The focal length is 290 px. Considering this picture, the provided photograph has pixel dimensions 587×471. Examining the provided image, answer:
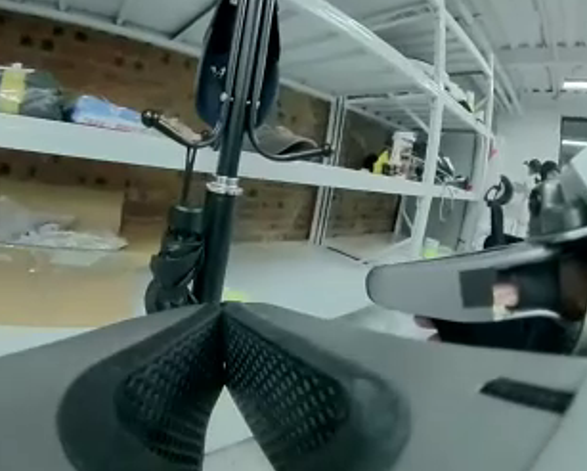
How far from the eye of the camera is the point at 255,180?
4.588ft

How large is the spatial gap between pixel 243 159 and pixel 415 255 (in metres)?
1.034

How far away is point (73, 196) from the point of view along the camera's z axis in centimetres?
59.0

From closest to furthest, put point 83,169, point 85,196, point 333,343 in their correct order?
1. point 333,343
2. point 85,196
3. point 83,169

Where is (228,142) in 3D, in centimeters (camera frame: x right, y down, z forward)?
(-8.6, -12.5, 37.2)

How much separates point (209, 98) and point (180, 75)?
2.768 feet

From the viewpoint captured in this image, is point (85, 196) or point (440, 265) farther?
point (85, 196)

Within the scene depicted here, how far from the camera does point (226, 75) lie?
342 mm

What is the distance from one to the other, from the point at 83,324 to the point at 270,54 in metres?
0.645

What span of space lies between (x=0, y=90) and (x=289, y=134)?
65.0 centimetres

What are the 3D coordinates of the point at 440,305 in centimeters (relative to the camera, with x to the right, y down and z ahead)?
(7.9, 3.9, 15.8)

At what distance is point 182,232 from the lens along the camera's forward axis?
13.04 inches

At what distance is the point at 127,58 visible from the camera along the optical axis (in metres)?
0.814

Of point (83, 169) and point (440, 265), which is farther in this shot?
point (83, 169)

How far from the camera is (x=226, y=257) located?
420 mm

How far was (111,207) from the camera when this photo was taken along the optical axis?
26.40 inches

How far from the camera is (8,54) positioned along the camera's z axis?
52.4cm

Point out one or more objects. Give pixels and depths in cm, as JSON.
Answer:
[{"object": "pole", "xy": [247, 106], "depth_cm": 36.9}, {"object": "umbrella", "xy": [180, 251], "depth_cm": 33.4}]
